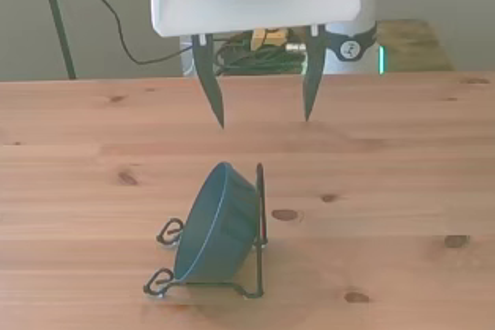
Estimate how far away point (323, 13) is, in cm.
58.3
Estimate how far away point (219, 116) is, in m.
0.62
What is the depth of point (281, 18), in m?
0.58
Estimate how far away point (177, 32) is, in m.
0.58
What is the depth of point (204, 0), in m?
0.57
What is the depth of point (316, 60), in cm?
60.5
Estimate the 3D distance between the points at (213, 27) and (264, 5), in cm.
5.2
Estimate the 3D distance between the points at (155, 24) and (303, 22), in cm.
14.0
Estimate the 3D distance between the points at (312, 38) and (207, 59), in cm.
10.4
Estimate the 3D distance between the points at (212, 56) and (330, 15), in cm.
12.0
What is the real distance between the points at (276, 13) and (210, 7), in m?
0.06
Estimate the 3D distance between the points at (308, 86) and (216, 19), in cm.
11.2
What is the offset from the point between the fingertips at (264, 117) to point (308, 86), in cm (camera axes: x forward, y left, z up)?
-2.1, -4.4, 3.1
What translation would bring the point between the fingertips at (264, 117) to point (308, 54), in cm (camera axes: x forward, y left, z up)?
-3.2, -4.3, 6.1
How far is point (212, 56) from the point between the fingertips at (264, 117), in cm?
8.6
